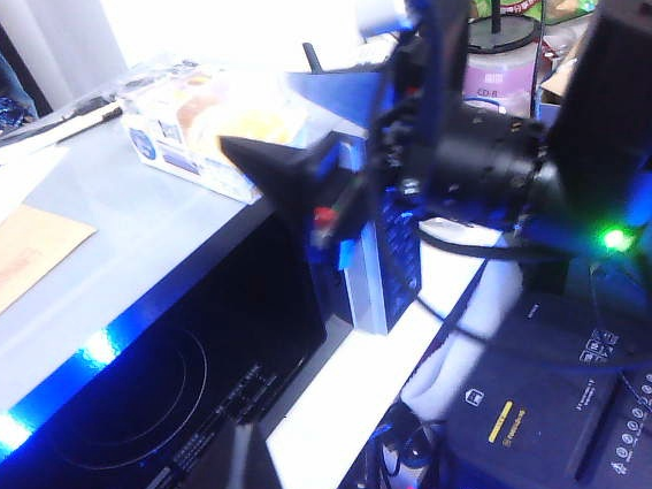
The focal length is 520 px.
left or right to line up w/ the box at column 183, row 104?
Left, judging by the image.
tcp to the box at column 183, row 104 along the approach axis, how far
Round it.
Estimated 26 centimeters.
